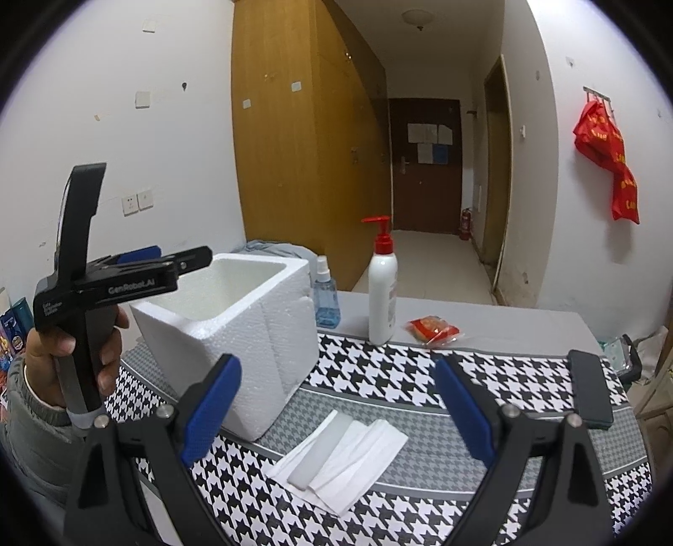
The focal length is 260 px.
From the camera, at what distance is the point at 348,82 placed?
1552 mm

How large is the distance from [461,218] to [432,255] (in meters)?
1.044

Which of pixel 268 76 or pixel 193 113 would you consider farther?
pixel 268 76

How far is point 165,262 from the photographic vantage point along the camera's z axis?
0.507ft

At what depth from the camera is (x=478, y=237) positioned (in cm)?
275.1

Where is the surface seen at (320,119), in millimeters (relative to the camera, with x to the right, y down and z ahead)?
(-97, -954, 1261)

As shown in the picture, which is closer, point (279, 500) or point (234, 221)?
point (279, 500)

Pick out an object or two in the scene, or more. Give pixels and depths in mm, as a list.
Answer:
- red packet (433, 329): 393 mm
- pump bottle (381, 285): 361 mm
- houndstooth mat (420, 378): 333 mm
- folded white tissues (340, 455): 229 mm

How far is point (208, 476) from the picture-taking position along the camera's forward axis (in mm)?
203

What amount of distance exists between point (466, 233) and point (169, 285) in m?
3.749

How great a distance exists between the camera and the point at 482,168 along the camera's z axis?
8.012ft

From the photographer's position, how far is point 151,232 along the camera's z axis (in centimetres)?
99.8

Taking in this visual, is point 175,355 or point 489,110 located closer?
point 175,355

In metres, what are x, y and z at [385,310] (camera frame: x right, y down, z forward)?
(0.072, 0.037, 0.378)

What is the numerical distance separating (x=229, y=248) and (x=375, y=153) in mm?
1952

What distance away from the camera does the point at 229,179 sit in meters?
1.459

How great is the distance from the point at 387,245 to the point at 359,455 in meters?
0.271

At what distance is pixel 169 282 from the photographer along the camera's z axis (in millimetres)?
146
